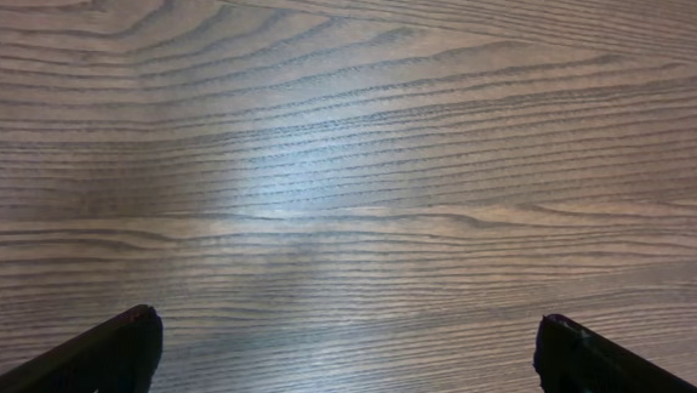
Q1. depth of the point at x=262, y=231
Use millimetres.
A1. It's about 232 millimetres away.

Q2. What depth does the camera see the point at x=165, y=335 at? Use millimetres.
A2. Approximately 218 millimetres.

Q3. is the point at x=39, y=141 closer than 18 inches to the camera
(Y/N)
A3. Y

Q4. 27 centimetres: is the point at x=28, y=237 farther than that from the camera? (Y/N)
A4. N

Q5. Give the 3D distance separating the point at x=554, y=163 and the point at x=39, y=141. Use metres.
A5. About 0.329 metres, straight-line.

